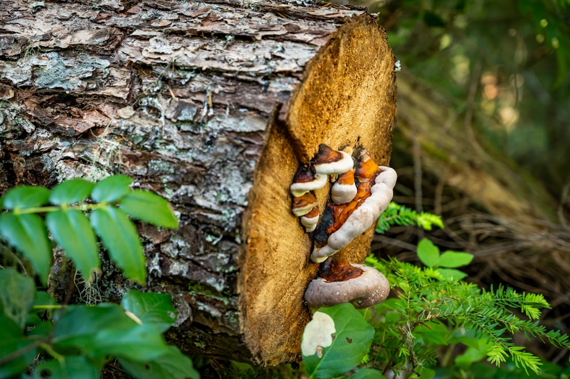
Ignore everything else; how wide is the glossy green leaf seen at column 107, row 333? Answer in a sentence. The width across the glossy green leaf seen at column 107, row 333 works out to 43 mm.
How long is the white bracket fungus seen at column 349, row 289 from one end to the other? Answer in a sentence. The estimate for the length of the white bracket fungus seen at column 349, row 289 is 96 mm.
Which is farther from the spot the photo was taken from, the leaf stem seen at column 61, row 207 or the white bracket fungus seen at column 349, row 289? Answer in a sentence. For the leaf stem seen at column 61, row 207 versus the white bracket fungus seen at column 349, row 289, the deeper object is the white bracket fungus.
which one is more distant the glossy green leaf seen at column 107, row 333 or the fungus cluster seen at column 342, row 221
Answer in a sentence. Comparing how far the glossy green leaf seen at column 107, row 333 and the fungus cluster seen at column 342, row 221 are from the camera, the farther is the fungus cluster.
